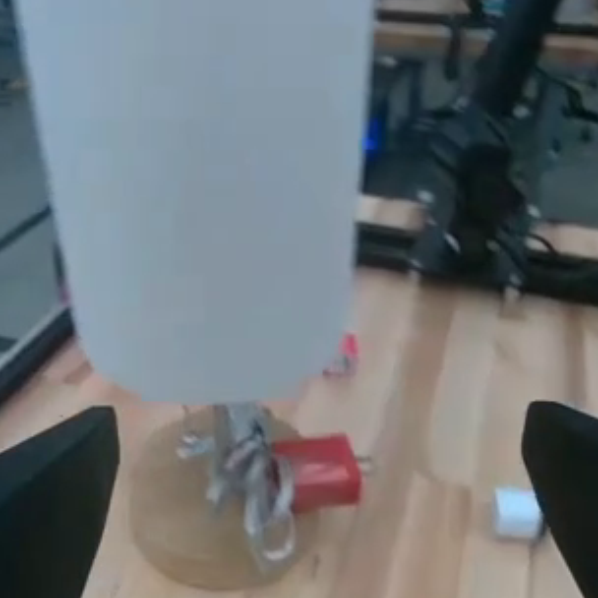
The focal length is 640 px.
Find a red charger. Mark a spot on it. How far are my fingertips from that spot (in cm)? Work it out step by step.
Where the fingertips would meet: pixel (331, 433), depth ~ 11.0 cm
Red charger: pixel (321, 459), depth ~ 44.1 cm
Ahead = object depth - fingertip depth = 44.1 - 11.0 = 33.1 cm
Right of the fingertips ~ 2.4 cm
Down from the fingertips ~ 7.6 cm
Total distance = sqrt(ahead**2 + right**2 + down**2) = sqrt(33.1**2 + 2.4**2 + 7.6**2) = 34.0 cm
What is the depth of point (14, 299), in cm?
230.3
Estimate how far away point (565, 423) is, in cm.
9.6
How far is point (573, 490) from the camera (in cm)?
9.3
